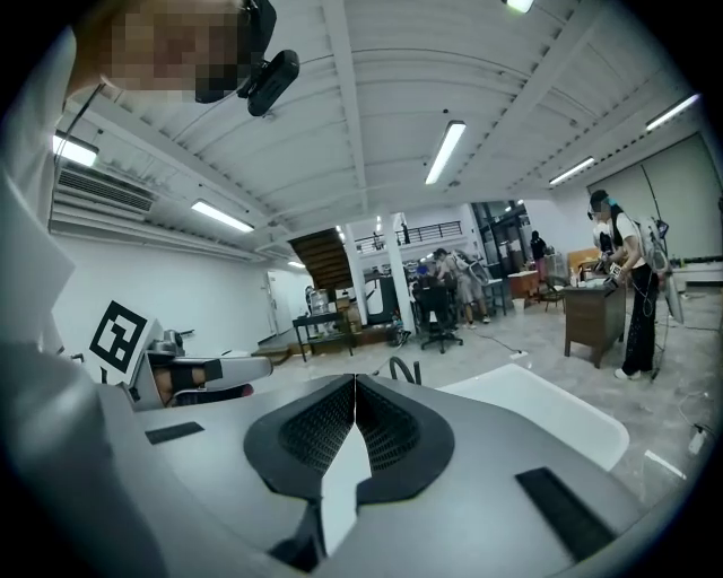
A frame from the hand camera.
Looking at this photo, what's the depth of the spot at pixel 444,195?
302 cm
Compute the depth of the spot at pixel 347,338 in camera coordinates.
307 cm
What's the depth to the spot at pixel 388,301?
356 cm
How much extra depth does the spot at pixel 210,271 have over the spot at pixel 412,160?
63 cm
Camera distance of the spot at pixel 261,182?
186 cm
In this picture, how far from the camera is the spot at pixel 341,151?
173 cm
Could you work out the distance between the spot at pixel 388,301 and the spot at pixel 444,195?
250 cm
